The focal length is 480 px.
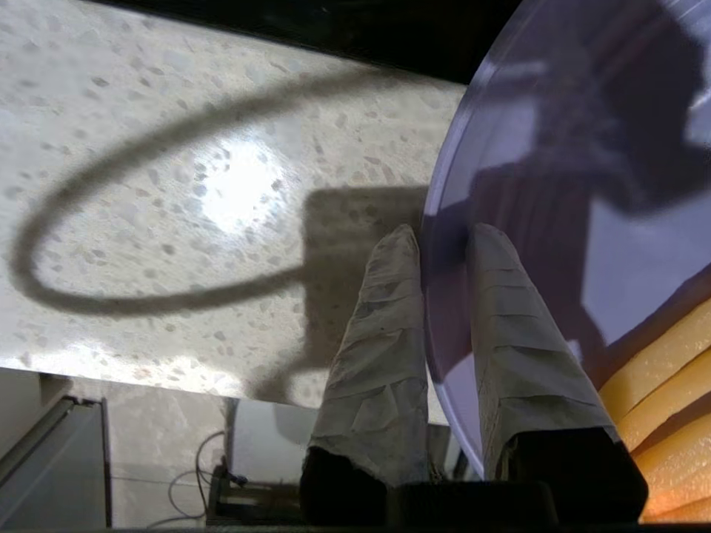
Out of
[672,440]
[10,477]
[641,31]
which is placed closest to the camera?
[641,31]

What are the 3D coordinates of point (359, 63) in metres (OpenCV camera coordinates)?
(0.001, -0.048, 0.114)

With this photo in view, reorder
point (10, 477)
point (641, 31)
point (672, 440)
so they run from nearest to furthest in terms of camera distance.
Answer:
1. point (641, 31)
2. point (672, 440)
3. point (10, 477)

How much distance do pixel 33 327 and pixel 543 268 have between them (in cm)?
14.5

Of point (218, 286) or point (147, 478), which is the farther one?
point (147, 478)

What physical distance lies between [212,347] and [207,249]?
3.1 cm

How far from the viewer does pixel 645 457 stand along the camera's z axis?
0.466 ft

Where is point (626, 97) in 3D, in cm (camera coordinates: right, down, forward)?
(6.8, -4.2, 11.6)

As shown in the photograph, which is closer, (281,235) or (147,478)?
(281,235)

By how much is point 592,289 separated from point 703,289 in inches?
1.31

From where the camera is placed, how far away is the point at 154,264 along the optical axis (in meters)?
0.135

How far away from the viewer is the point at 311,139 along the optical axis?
0.401 ft

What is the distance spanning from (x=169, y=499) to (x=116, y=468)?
0.506 feet

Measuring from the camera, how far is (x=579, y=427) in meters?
0.073

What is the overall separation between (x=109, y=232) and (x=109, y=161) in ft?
0.061

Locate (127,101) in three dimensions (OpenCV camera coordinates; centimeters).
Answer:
(-5.4, -3.9, 12.0)

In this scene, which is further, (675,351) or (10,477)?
(10,477)

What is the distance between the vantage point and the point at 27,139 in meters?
0.123

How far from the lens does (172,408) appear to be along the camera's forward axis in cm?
116.7

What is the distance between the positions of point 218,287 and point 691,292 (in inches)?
5.39

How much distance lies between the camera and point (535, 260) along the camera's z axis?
134 millimetres

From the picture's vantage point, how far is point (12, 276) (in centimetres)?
13.7

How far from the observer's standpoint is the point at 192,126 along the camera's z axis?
122 millimetres
